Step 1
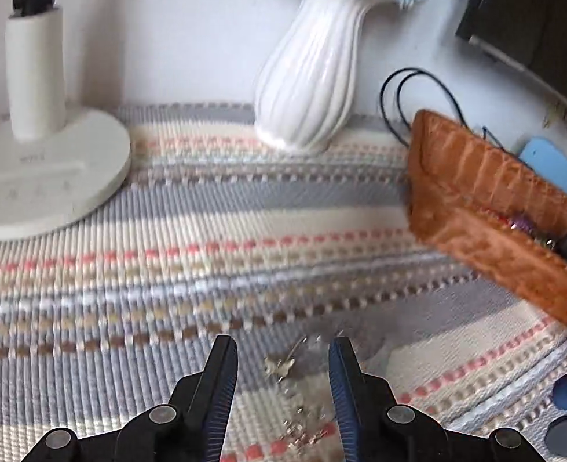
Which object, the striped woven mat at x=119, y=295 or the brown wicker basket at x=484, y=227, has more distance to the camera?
brown wicker basket
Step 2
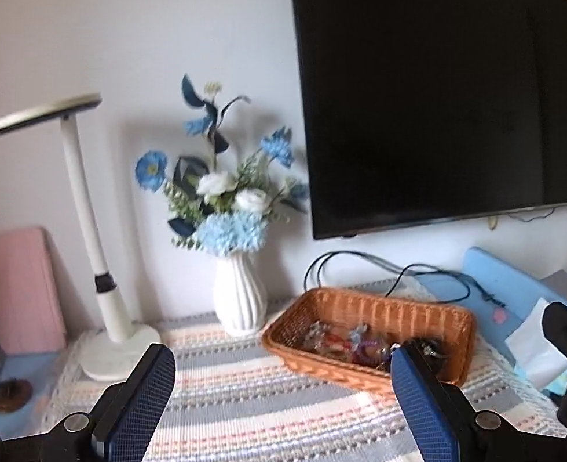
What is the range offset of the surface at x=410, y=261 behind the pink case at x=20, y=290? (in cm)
18.3
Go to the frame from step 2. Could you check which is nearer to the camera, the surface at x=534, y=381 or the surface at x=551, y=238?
surface at x=534, y=381
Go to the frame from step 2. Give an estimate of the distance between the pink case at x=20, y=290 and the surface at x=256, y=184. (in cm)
52.9
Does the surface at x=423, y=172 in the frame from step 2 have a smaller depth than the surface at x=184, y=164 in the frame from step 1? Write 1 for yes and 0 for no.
0
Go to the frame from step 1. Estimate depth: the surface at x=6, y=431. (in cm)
10.6
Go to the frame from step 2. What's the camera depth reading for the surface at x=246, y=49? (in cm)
58.6
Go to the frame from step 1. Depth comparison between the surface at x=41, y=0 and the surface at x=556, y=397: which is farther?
surface at x=41, y=0
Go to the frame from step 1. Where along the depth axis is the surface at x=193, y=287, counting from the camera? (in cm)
19.7
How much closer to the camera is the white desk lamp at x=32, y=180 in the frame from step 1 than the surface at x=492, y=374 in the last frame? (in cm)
23.0
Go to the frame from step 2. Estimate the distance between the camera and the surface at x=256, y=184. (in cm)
59.7
